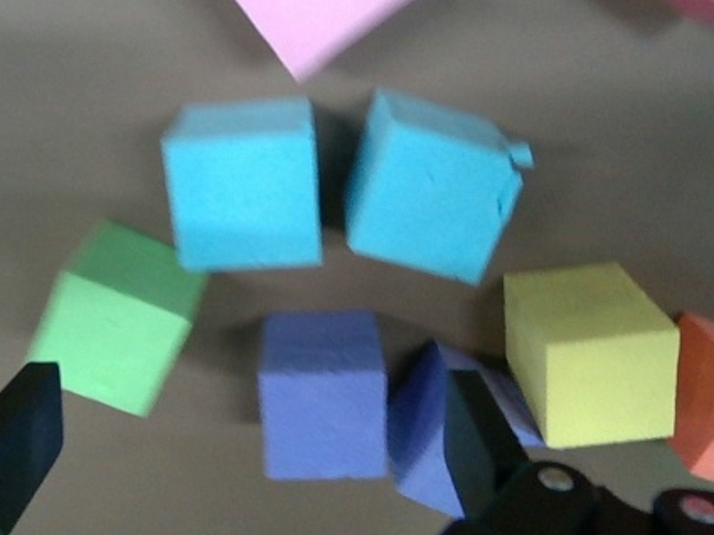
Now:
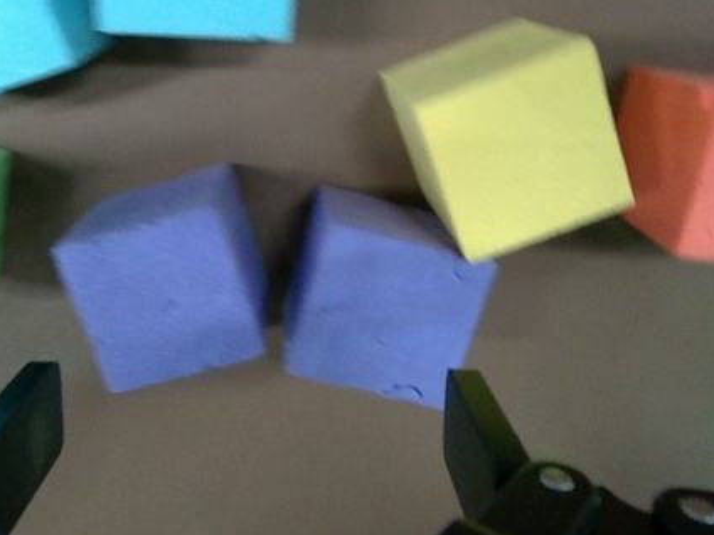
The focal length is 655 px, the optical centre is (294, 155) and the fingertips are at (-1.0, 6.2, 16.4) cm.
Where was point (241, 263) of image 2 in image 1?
[387, 409]
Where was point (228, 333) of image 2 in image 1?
[366, 457]
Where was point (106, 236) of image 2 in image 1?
[301, 374]
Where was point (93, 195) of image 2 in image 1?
[264, 309]
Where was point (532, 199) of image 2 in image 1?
[606, 419]
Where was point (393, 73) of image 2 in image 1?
[514, 279]
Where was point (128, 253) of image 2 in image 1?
[313, 389]
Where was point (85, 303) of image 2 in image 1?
[271, 416]
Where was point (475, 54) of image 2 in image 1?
[584, 290]
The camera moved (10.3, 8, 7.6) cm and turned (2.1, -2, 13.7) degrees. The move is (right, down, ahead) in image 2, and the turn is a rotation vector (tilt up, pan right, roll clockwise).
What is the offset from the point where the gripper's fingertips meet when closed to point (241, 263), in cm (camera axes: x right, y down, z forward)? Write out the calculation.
Same point in image 1: (387, 409)
Lens distortion: small
Corrected for the turn = (387, 409) rotated by (-2.1, 2, -13.7) degrees = (474, 406)
Parallax in x = 474 - 241 = 233 px
Pixels from centre = 474 - 294 = 180 px
Depth = (focal length * move right - pixels from centre * move ahead) / parallax = (655 * 10.3 - 180 * 7.6) / 233 = (6746.5 - 1368) / 233 = 5378.5 / 233 = 23.1 cm
Right of the camera = (x - centre x) * depth / focal length = (241 - 294) * 23.1 / 655 = -1.9 cm
Down from the camera = (y - centre y) * depth / focal length = (263 - 155) * 23.1 / 655 = 3.8 cm
Offset = (right, down, depth) - fingertips = (-1.9, 3.8, 23.1) - (-1.0, 6.2, 16.4) = (-0.9, -2.4, 6.7) cm
If I closed now, would that point be between the fingertips? no
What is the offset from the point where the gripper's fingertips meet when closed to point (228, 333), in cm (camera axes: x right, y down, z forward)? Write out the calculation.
Same point in image 1: (366, 457)
Lens distortion: small
Corrected for the turn = (366, 457) rotated by (-2.1, 2, -13.7) degrees = (465, 459)
Parallax in x = 465 - 228 = 237 px
Pixels from centre = 465 - 294 = 171 px
Depth = (focal length * move right - pixels from centre * move ahead) / parallax = (655 * 10.3 - 171 * 7.6) / 237 = (6746.5 - 1299.6) / 237 = 5446.9 / 237 = 23.0 cm
Right of the camera = (x - centre x) * depth / focal length = (228 - 294) * 23.0 / 655 = -2.3 cm
Down from the camera = (y - centre y) * depth / focal length = (333 - 155) * 23.0 / 655 = 6.3 cm
Offset = (right, down, depth) - fingertips = (-2.3, 6.3, 23.0) - (-1.0, 6.2, 16.4) = (-1.3, 0.1, 6.6) cm
If I closed now, would that point be between the fingertips? no
